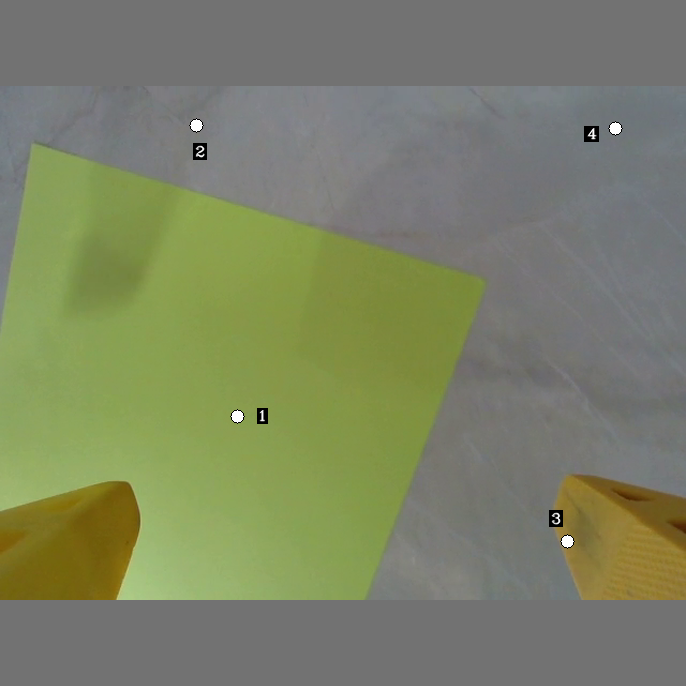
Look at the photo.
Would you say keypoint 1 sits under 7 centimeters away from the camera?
no

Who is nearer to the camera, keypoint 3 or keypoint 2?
keypoint 3

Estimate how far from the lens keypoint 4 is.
11.2 centimeters

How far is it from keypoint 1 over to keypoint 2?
10.5 centimeters

